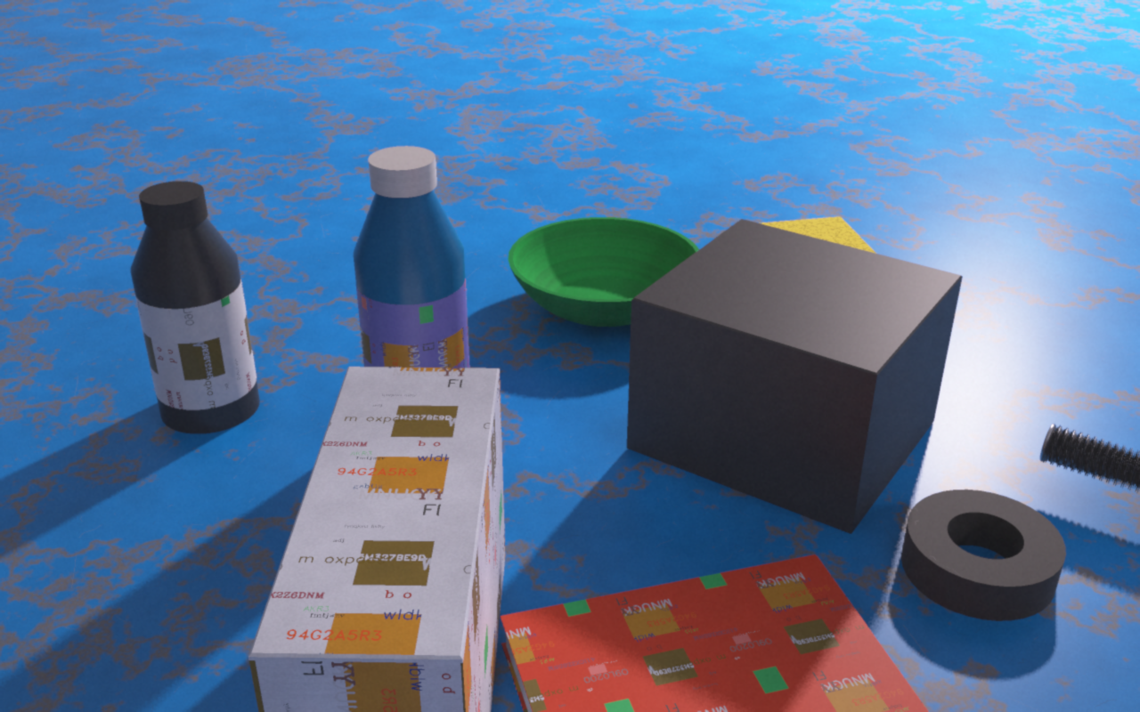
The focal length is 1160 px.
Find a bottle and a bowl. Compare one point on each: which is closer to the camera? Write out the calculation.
Bottle: at (410, 268), depth: about 52.4 cm
Bowl: at (595, 265), depth: about 75.3 cm
Comparison: 52.4 < 75.3
Closer to the camera: bottle
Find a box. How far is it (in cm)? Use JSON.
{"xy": [790, 368], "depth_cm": 51.2}
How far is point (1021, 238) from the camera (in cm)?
81.2
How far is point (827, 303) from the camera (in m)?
0.542
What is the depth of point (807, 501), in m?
0.539
